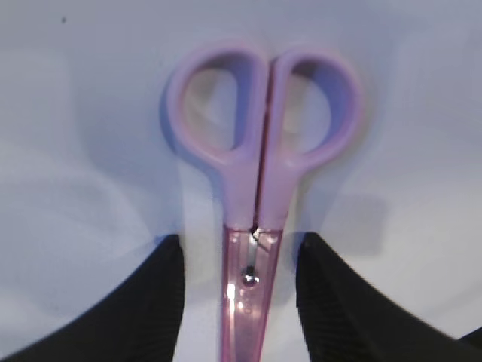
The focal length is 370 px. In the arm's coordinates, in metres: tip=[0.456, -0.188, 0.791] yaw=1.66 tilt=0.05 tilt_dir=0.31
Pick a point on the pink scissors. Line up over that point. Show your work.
Pink scissors: at (256, 196)
Spot straight below the gripper: (238, 244)
Error right in the picture ~ 0.005 m
Error up in the picture ~ 0.020 m
Picture right, in the arm's axes = (cos(yaw), sin(yaw)) = (cos(1.66), sin(1.66)) = (-0.089, 0.996)
Picture up, in the arm's axes = (-sin(yaw), cos(yaw)) = (-0.996, -0.089)
Move = error right * picture right + error up * picture up = 0.005 * (-0.089, 0.996) + 0.020 * (-0.996, -0.089) = (-0.020, 0.003) m
Goal = tip + move = (0.456, -0.188) + (-0.020, 0.003) = (0.436, -0.185) m
Distance to move = sqrt((-0.020)**2 + 0.003**2) = 0.02022 m
Lined up to begin with (within 0.02 m)? 0.02022 >= 0.02, so no
